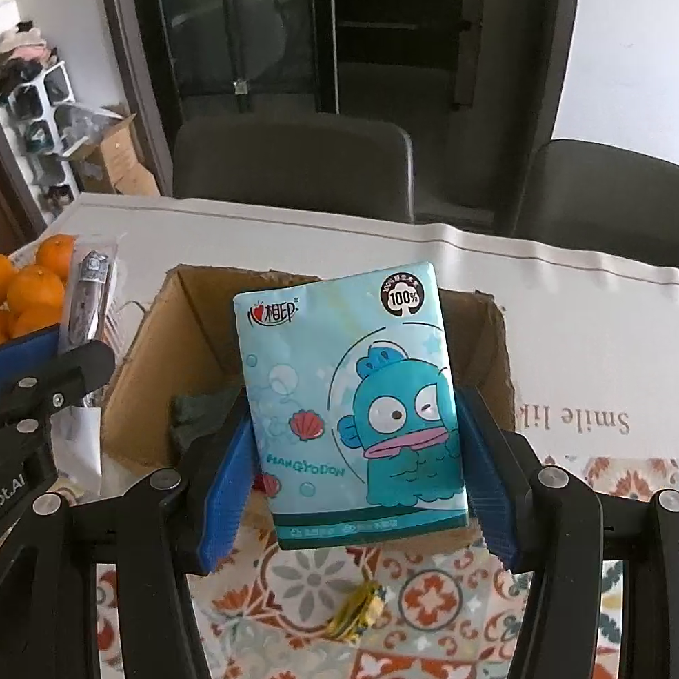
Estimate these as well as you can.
Operator: how wide would u say the blue cartoon tissue pack seen at column 351, row 405 is
Report lengths in inches.
Robot: Approx. 2.0 in
Operator: The small yellow wrapper seen at column 361, row 609 to the box seen at column 151, row 384, how far? Report lengths in inches.
Robot: Approx. 8.7 in
